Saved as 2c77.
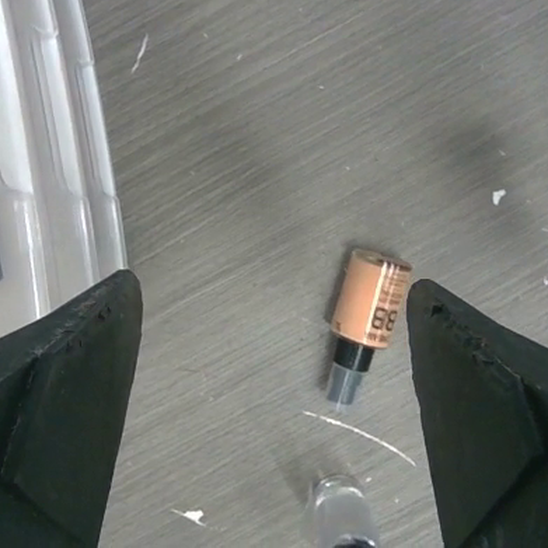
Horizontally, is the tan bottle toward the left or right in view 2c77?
right

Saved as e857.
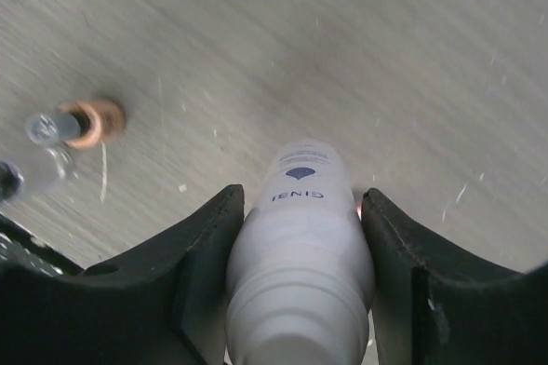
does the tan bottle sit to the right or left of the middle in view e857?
left

